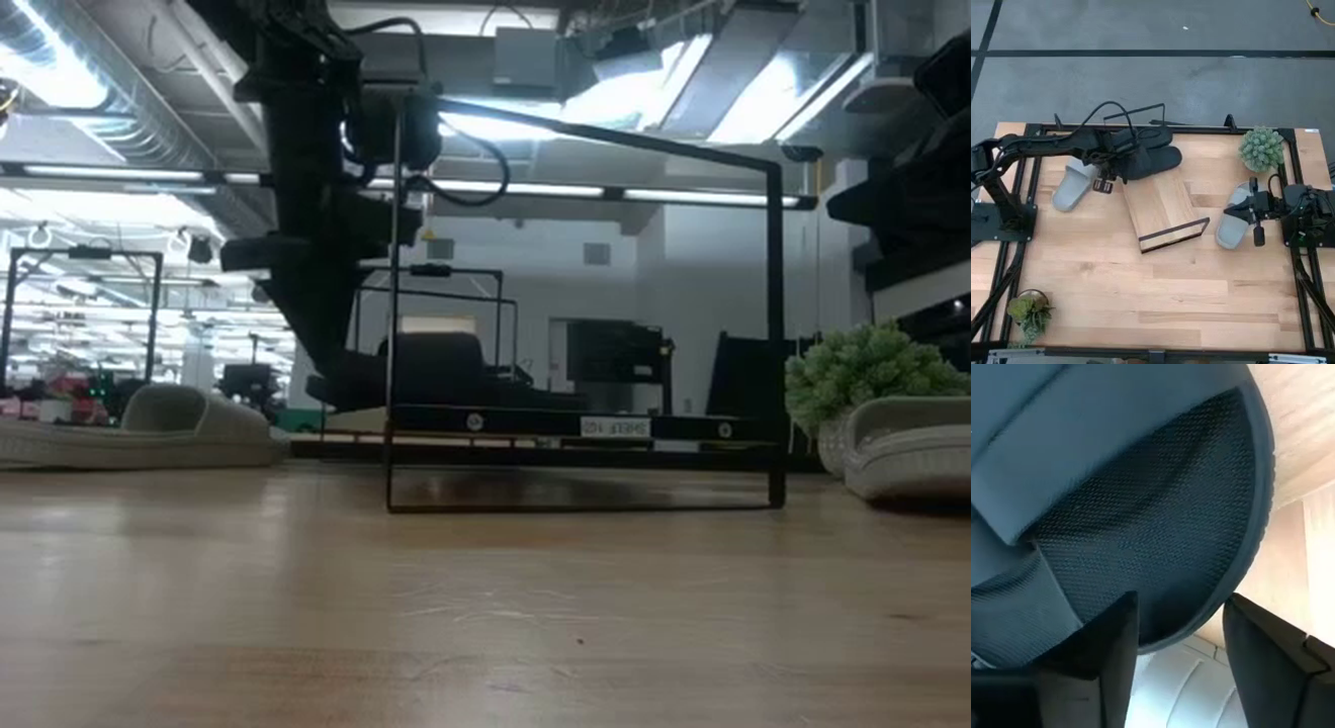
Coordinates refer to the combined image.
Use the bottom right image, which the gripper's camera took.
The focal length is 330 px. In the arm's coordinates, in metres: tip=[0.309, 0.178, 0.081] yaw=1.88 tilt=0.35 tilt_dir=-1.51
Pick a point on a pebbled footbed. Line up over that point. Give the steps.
Pebbled footbed: at (1141, 537)
Where the gripper would land: (1192, 590)
Offset right in the picture ≈ -0.021 m
Offset up in the picture ≈ 0.019 m
Picture right, in the arm's axes = (cos(yaw), sin(yaw)) = (cos(1.88), sin(1.88)) = (-0.304, 0.953)
Picture up, in the arm's axes = (-sin(yaw), cos(yaw)) = (-0.953, -0.304)
Move = offset right × picture right + offset up × picture up = -0.021 × (-0.304, 0.953) + 0.019 × (-0.953, -0.304) = (-0.012, -0.026) m
New position = tip + move = (0.309, 0.178) + (-0.012, -0.026) = (0.297, 0.152) m
Distance to move = √((-0.012)² + (-0.026)²) = 0.029 m
Lined up before moving (within 0.02 m)? 0.029 ≥ 0.02, so no
